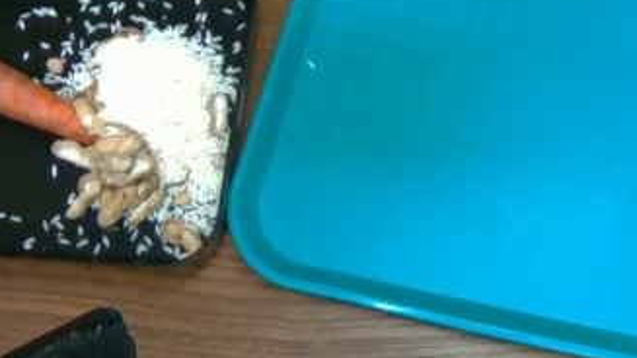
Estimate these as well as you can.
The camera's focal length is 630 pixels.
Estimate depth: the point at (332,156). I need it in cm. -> roughly 37.3 cm
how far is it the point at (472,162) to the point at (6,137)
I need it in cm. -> roughly 26.7 cm
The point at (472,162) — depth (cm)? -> roughly 36.3 cm
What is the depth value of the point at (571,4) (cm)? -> roughly 38.4 cm
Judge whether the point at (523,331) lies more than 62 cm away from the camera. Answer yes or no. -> no
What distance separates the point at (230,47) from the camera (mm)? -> roughly 400 mm
